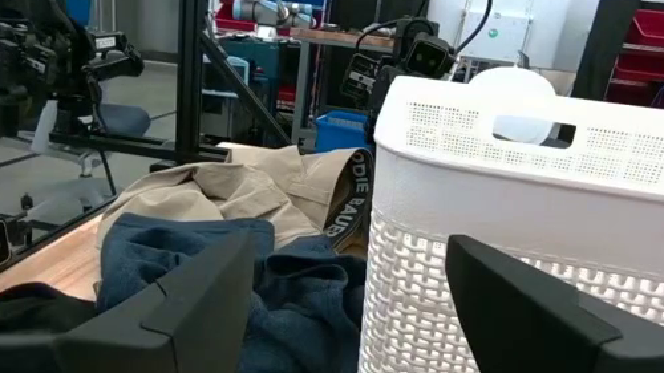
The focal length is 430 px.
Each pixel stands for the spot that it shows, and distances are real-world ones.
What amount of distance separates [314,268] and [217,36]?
2.615 meters

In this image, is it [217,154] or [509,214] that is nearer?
[509,214]

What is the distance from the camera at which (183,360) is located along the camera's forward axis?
0.061 meters

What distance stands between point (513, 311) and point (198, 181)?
0.482 m

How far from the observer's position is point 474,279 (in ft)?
0.302

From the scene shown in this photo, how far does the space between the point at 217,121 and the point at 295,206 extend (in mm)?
2472

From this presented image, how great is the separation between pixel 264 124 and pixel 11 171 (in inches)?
94.88

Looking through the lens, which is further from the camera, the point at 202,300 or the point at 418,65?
the point at 418,65

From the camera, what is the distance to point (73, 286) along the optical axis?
0.394m

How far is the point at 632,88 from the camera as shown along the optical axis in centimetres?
412.1

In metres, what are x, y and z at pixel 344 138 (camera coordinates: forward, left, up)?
(2.182, -0.061, 0.243)

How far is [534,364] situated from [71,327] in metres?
0.322

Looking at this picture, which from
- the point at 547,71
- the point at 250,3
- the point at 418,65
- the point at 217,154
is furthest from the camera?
the point at 547,71

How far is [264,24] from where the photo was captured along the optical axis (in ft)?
8.431

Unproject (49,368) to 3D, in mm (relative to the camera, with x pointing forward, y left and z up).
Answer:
(34, 23, -15)

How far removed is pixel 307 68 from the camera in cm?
264.4

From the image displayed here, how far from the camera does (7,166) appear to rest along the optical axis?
248.3cm

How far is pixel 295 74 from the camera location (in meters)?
2.834

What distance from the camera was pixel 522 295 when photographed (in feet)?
0.251

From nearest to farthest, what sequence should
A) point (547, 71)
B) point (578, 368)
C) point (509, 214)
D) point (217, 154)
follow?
point (578, 368)
point (509, 214)
point (217, 154)
point (547, 71)

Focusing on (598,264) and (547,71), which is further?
(547,71)

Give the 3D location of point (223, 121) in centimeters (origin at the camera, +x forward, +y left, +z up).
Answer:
(282.1, 72.2, 43.3)

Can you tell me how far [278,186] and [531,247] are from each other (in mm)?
371
